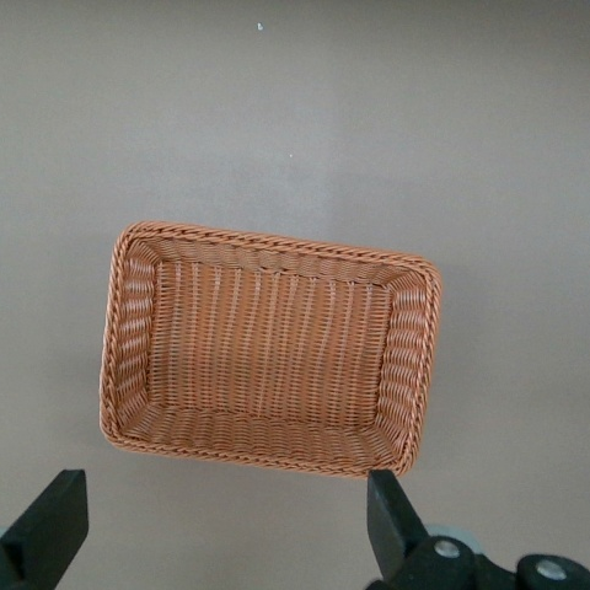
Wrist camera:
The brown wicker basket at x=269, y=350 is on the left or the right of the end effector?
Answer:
Right
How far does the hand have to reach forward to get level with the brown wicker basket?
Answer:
Roughly 392 millimeters
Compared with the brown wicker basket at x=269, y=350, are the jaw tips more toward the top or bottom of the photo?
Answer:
Bottom
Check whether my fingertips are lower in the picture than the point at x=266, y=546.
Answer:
No
